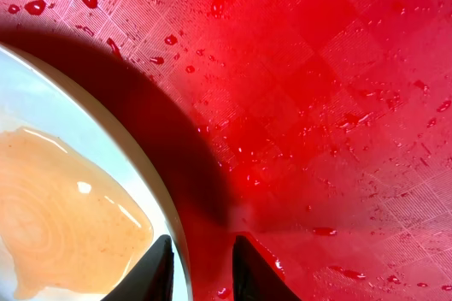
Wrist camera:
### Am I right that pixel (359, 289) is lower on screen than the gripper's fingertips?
Yes.

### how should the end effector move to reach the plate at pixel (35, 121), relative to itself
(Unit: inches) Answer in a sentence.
The displacement from the fingertips to the plate at pixel (35, 121) in the end-effector frame is 2.4 in to the left, 1.5 in up and 0.9 in forward.

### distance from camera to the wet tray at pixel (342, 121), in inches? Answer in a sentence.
The z-distance from the camera to the wet tray at pixel (342, 121) is 3.2 in.

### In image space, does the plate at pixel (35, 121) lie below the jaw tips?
No.

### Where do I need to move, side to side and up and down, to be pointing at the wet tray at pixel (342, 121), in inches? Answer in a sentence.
In the wrist camera view, aligning the jaws with the wet tray at pixel (342, 121) takes a move of 1.6 in to the right and 1.7 in up.

